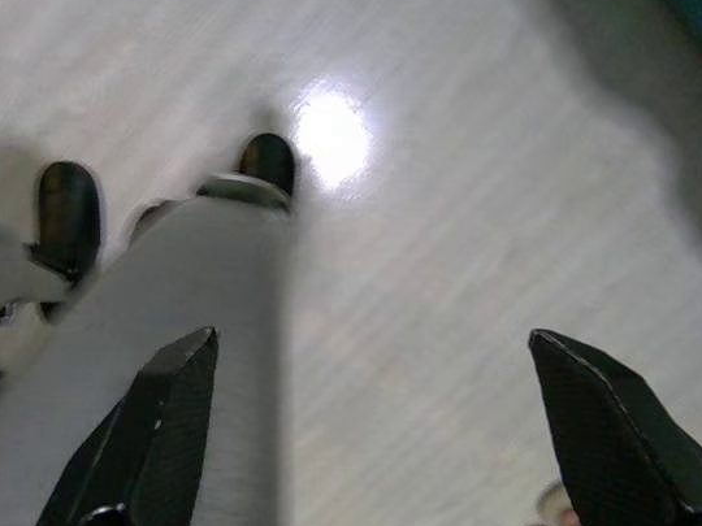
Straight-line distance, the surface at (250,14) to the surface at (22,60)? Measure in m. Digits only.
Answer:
0.250
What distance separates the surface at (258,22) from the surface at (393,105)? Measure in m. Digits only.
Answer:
0.174
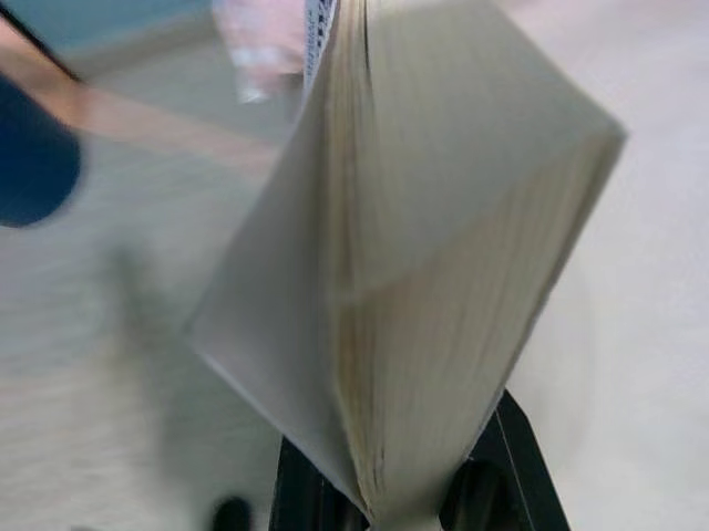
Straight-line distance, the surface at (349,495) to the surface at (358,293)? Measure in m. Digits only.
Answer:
0.028
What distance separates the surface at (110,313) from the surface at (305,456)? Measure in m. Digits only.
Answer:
0.900
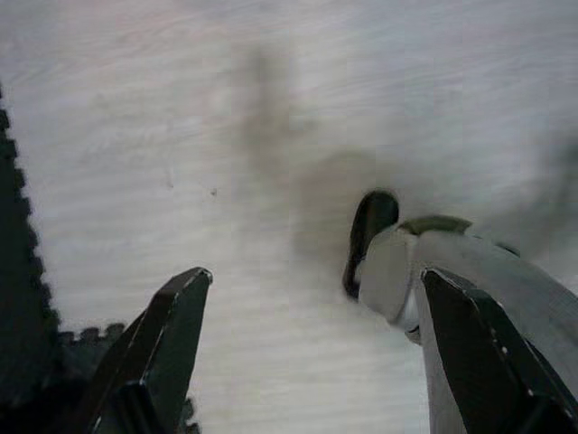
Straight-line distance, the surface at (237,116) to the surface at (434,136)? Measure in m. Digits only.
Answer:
0.308
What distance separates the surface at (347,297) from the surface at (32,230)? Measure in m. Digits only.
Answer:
0.546
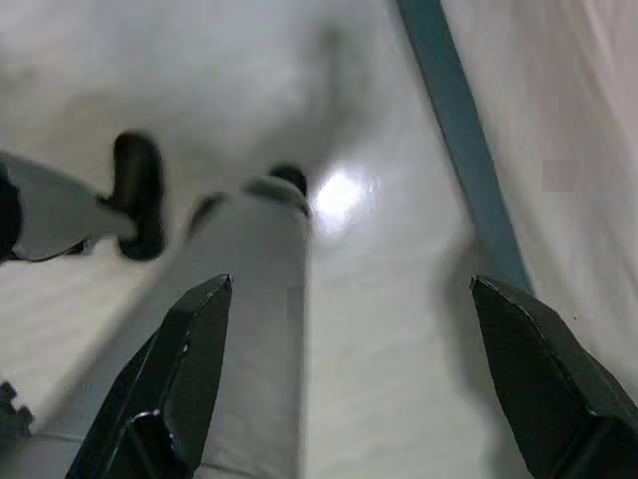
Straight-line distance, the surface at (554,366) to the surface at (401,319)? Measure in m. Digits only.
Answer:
0.593
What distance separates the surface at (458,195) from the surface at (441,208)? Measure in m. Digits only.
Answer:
0.030
